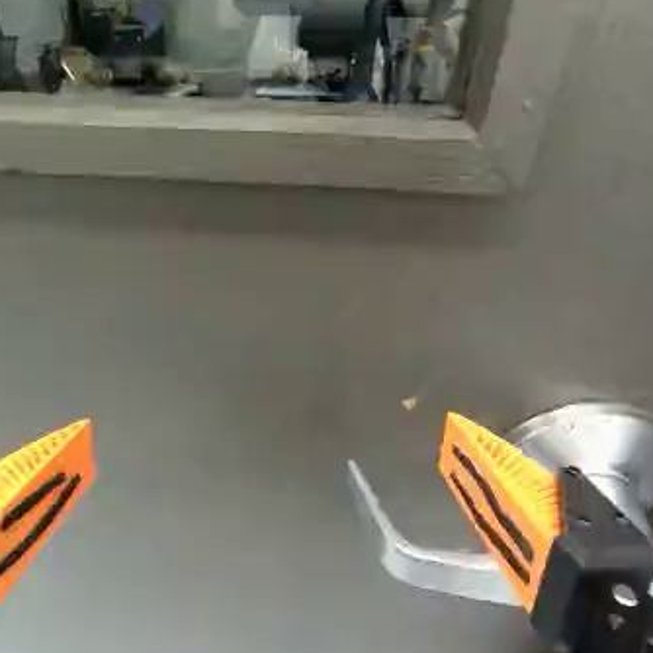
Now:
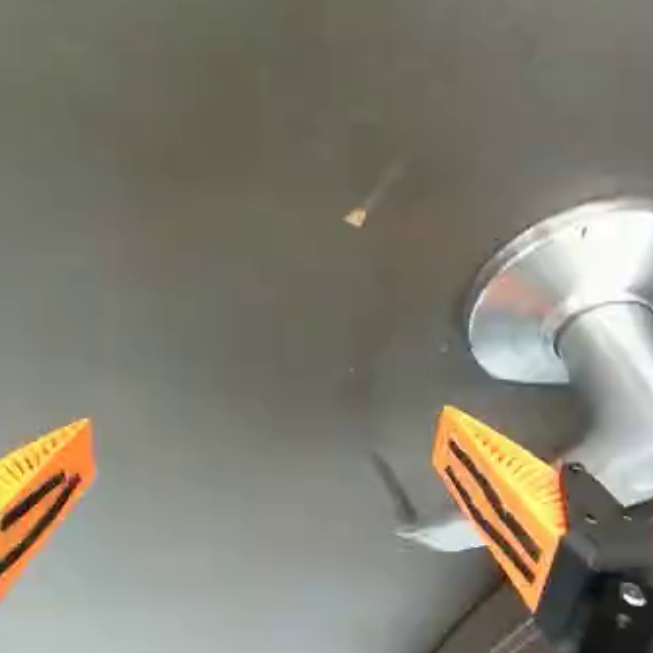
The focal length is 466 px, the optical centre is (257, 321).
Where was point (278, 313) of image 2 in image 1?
[352, 456]
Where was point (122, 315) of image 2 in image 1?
[235, 448]
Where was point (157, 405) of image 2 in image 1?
[246, 512]
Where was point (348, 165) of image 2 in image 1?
[412, 371]
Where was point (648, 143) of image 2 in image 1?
[616, 374]
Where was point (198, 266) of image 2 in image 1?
[298, 421]
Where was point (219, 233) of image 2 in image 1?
[317, 403]
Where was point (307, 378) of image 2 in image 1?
hidden
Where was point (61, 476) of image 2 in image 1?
on the gripper
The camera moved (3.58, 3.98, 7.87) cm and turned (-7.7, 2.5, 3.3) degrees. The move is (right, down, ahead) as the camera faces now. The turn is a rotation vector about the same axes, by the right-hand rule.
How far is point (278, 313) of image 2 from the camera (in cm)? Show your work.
In image 1: (352, 456)
Lens distortion: small
Without the rotation = (352, 456) rotated by (7.7, -2.5, -3.3) degrees = (334, 385)
Shift in y = 385 - 313 = 72 px
Pixels from centre = 385 - 321 = 64 px
Depth = (focal length * move down - pixels from centre * move ahead) / shift = (466 * 3.98 - 64 * 7.87) / 72 = (1854.68 - 503.68) / 72 = 1351 / 72 = 18.8 cm
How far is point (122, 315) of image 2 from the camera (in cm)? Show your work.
In image 1: (235, 448)
Lens distortion: small
Without the rotation = (235, 448) rotated by (7.7, -2.5, -3.3) degrees = (221, 385)
Shift in x = 221 - 122 = 99 px
Pixels from centre = 221 - 257 = -36 px
Depth = (focal length * move right - pixels from centre * move ahead) / shift = (466 * 3.58 - (-36) * 7.87) / 99 = (1668.28 - (-283.32)) / 99 = 1951.6 / 99 = 19.7 cm
